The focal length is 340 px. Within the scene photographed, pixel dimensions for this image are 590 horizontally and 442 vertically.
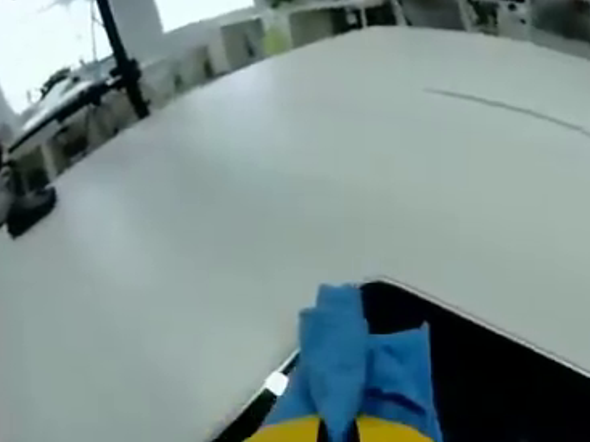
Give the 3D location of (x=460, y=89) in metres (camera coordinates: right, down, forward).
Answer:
(0.218, -0.186, 0.399)

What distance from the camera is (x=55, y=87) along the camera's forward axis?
175.6 cm

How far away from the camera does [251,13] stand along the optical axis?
170.99 inches

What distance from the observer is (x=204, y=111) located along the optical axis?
0.510m

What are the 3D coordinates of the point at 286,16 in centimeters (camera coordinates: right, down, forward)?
(-12.3, -219.3, 317.0)

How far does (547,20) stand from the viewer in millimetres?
1242

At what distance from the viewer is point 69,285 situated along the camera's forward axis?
245 mm

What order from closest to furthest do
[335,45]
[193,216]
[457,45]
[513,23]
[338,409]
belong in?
[338,409]
[193,216]
[457,45]
[335,45]
[513,23]

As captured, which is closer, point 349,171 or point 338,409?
point 338,409

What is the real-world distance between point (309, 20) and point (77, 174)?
3672mm

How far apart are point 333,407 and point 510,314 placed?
0.111 meters

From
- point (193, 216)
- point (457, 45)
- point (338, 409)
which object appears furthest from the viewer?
point (457, 45)

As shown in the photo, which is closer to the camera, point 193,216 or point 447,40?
point 193,216

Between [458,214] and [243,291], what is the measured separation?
0.148m

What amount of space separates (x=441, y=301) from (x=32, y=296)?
0.339 metres

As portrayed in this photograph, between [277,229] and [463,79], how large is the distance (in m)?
0.390

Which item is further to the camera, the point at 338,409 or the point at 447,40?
the point at 447,40

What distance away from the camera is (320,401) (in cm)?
9.8

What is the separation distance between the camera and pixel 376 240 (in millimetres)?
206

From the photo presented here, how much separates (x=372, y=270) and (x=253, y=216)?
104 mm

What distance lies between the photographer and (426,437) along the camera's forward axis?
3.02 inches

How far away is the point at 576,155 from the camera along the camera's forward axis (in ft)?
0.795

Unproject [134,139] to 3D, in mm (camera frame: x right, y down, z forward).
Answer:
(-266, -142, 510)
